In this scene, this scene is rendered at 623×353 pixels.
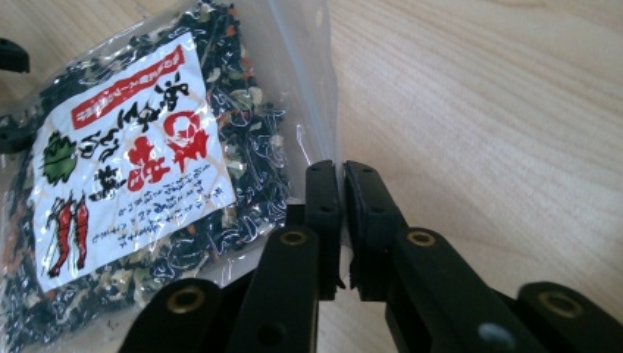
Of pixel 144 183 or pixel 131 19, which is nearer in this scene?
pixel 144 183

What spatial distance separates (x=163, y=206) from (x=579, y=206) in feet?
0.578

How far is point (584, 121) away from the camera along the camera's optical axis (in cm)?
13.0

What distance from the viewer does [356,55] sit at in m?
0.161

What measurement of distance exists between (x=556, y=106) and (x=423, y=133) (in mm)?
54

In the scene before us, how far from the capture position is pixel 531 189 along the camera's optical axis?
129mm

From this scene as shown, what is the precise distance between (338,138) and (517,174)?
78mm

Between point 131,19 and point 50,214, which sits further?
point 131,19

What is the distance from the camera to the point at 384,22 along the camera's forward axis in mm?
161

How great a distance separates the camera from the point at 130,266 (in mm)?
147

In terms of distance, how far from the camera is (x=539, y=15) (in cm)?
14.3

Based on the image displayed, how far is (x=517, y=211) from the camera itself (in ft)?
0.423

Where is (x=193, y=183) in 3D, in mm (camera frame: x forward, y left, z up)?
(149, 55, -3)

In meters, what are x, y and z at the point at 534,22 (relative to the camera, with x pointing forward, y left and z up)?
(0.143, -0.101, 0.070)

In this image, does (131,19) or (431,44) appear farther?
(131,19)

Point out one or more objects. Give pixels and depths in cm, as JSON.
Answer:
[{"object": "table", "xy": [476, 111], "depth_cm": 14.1}, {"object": "smooth white printed label", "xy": [134, 155], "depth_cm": 15.7}]

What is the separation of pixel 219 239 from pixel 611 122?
0.169 meters

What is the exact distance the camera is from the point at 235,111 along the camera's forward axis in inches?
6.01
